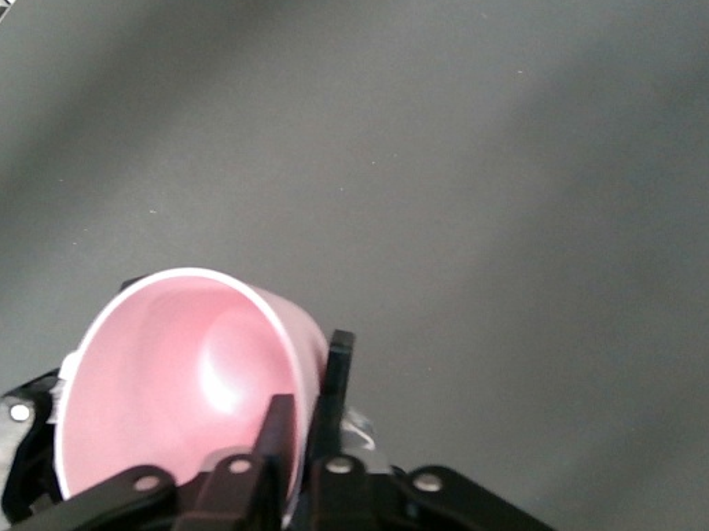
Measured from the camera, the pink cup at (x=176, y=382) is twenty centimetres away.
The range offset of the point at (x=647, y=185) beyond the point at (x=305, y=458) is thirty-nine centimetres.
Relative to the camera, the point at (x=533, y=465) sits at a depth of sixty-three centimetres.
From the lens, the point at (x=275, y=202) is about fifty-six centimetres away.
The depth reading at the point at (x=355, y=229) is fifty-six centimetres.
